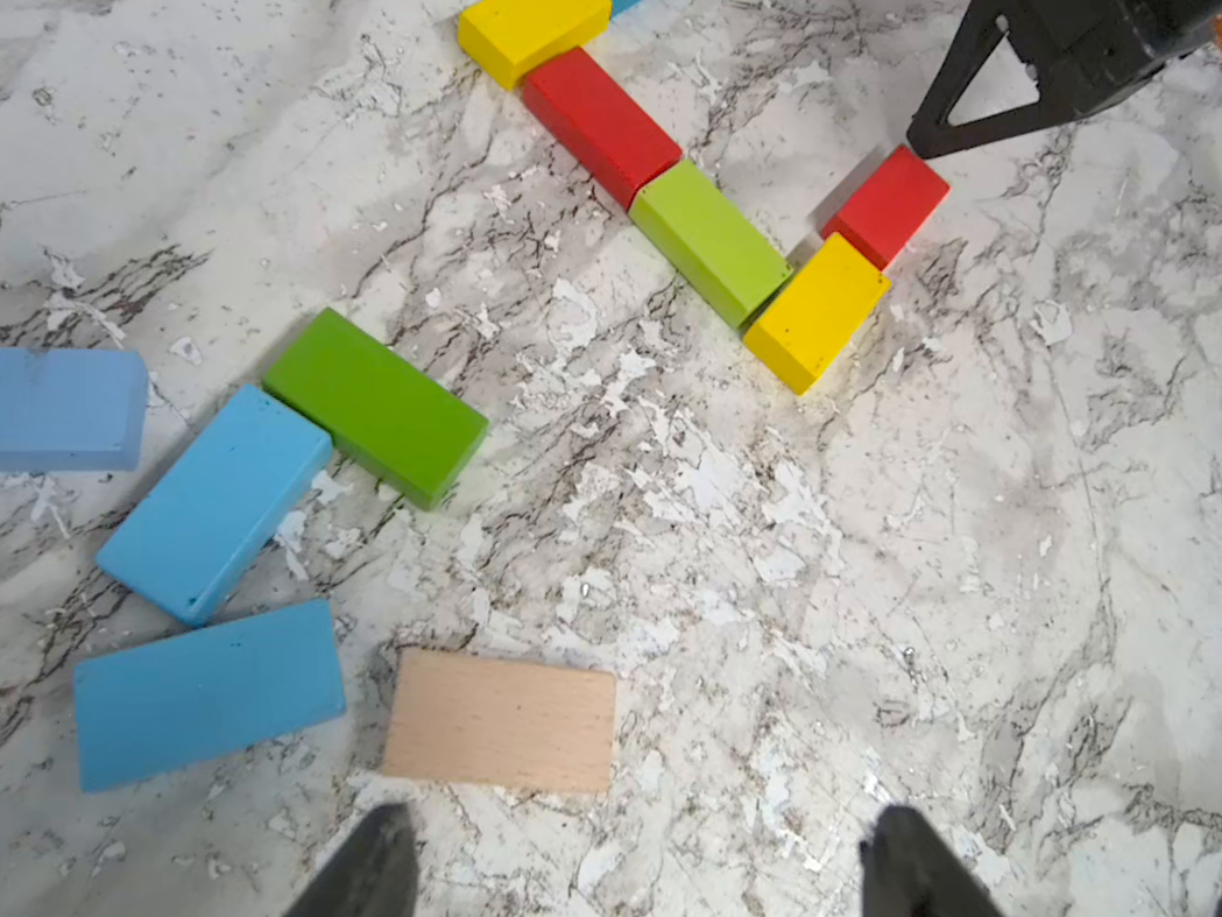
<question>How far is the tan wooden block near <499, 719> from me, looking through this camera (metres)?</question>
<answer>0.21</answer>
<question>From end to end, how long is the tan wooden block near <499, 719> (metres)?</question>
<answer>0.06</answer>
